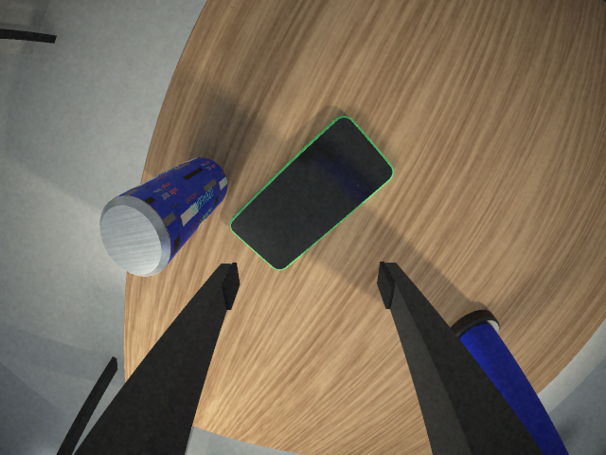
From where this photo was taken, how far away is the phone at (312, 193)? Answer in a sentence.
The scene depth at the phone at (312, 193) is 25.8 centimeters.

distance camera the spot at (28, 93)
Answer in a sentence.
The scene depth at the spot at (28, 93) is 82.9 centimeters.

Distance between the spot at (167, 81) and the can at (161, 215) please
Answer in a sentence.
The direct distance between the spot at (167, 81) and the can at (161, 215) works out to 102.5 centimeters.

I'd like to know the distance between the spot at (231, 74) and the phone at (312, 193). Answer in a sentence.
A string stretched from the spot at (231, 74) to the phone at (312, 193) would measure 13.6 centimeters.

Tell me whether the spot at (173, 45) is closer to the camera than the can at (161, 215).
no

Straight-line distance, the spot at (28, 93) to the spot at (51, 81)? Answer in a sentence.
The real-world distance between the spot at (28, 93) and the spot at (51, 81) is approximately 22.5 centimeters.

